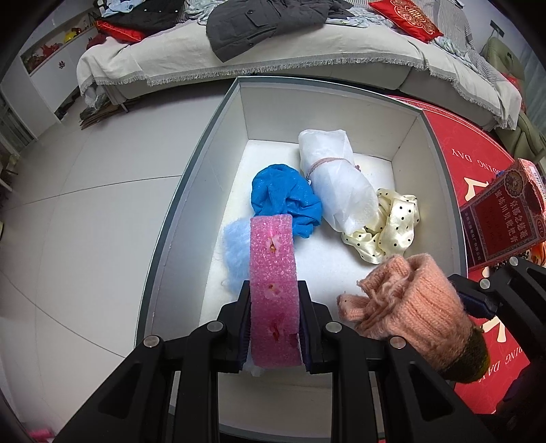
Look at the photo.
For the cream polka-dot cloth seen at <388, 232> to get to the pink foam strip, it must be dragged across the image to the left.
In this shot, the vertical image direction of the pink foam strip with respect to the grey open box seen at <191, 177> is down.
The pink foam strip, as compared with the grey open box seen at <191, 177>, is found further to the right in the image.
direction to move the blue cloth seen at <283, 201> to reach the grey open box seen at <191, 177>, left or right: left
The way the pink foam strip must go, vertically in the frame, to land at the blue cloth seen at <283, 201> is up.
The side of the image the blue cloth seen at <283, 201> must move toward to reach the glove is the right.
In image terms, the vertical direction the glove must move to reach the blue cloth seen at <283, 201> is up.
